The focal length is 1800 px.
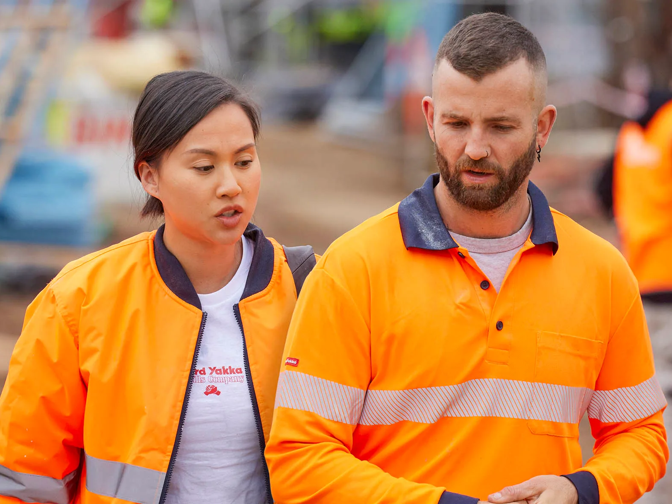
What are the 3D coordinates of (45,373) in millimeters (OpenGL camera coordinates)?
(-669, -281, -4148)

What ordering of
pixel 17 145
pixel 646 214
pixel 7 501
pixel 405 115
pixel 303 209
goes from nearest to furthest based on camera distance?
pixel 7 501 → pixel 646 214 → pixel 17 145 → pixel 303 209 → pixel 405 115

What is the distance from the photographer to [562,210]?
23.1 metres

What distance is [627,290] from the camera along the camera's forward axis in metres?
4.50

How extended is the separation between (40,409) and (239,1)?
3978 centimetres

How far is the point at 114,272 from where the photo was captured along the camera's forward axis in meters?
4.35

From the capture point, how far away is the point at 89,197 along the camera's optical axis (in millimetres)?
19265

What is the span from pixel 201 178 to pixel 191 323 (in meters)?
0.36

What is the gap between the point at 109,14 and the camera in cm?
3051

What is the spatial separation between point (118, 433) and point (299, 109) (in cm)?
3585

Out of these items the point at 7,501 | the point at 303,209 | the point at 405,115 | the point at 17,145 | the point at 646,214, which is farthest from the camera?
the point at 405,115

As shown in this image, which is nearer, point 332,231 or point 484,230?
point 484,230

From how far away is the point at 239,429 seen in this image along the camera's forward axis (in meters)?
4.36

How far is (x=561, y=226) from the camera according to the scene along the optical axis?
458cm

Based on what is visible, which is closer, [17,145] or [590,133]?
[17,145]

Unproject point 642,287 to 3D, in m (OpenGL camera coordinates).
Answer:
(1.53, -0.18, -8.99)

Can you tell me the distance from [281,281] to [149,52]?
2006 centimetres

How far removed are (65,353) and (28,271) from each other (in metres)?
12.9

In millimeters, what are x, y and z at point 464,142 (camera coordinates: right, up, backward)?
(298, 253, -4178)

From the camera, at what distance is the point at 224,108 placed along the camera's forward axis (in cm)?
433

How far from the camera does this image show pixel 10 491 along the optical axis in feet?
13.6

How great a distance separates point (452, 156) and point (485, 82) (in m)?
0.20

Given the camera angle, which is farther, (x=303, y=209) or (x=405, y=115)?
(x=405, y=115)
